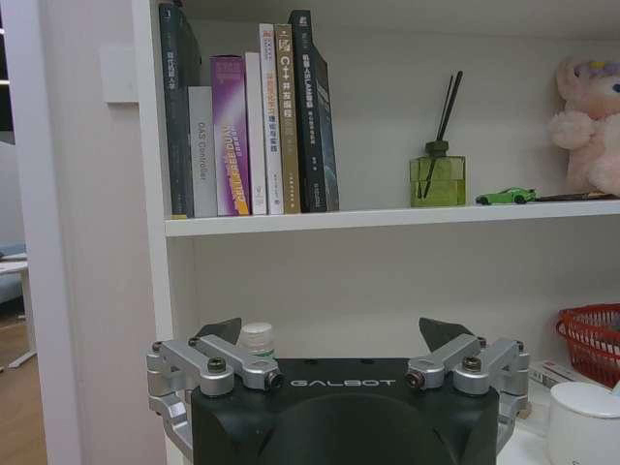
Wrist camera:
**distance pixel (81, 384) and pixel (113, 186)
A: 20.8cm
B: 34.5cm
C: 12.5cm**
B

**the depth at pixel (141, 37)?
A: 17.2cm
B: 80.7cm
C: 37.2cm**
C

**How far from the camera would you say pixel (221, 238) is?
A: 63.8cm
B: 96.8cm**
A

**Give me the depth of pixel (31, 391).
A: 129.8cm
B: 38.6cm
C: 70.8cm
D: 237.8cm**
D

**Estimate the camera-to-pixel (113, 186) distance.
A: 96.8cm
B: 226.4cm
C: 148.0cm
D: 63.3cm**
D

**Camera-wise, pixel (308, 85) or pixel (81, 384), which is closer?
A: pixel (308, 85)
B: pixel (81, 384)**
A

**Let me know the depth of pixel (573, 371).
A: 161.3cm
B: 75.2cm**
B

